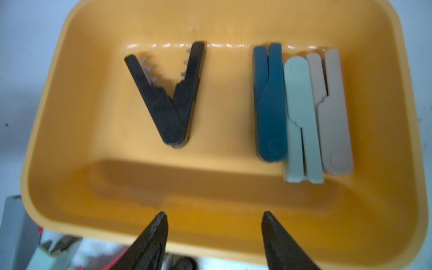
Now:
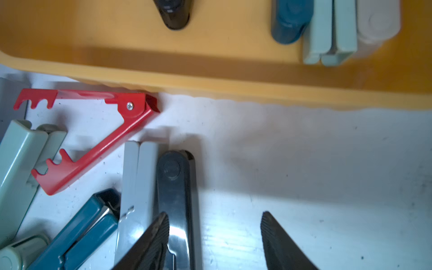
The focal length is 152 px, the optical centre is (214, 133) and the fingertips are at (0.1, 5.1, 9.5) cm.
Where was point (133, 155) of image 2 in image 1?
out of view
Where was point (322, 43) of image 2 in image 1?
[296, 174]
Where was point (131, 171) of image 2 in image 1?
out of view
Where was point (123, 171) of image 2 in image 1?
out of view
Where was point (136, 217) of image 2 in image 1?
out of view
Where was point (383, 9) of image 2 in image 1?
[339, 150]
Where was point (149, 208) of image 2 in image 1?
out of view
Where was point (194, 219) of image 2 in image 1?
out of view
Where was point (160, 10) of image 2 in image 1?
[165, 143]
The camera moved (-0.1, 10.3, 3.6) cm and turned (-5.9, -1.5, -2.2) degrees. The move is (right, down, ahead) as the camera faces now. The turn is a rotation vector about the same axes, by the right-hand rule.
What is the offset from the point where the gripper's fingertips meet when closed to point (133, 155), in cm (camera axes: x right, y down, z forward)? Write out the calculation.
In image 1: out of view, so can't triangulate
Estimated depth ≈ 14.6 cm
Right of the camera ≈ -7.9 cm
Down from the camera ≈ 2.0 cm
Offset = (right, down, depth) − fingertips = (-7.9, 2.0, 14.6) − (0.1, 5.1, 9.5) = (-8.0, -3.1, 5.1) cm
Is that point where the fingertips would close? no
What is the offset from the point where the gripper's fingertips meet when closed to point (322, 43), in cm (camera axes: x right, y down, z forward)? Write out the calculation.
In image 1: (296, 174)
Lens distortion: small
With the camera's turn undone = (296, 174) rotated by (5.9, 1.5, 2.2) degrees = (298, 161)
Shift in y = 161 − 43 = 118 px
Pixels from centre = 161 − 133 = 28 px
Depth = (focal length × move down − pixels from centre × move ahead) ÷ shift = (152 × 10.3 − 28 × 3.6) ÷ 118 = (1565.6 − 100.8) ÷ 118 = 1464.8 ÷ 118 = 12.4 cm
Right of the camera ≈ 8.8 cm
Down from the camera ≈ -6.8 cm
Offset = (right, down, depth) − fingertips = (8.8, -6.8, 12.4) − (0.1, 5.1, 9.5) = (8.7, -11.9, 2.9) cm
Is that point where the fingertips would close? no
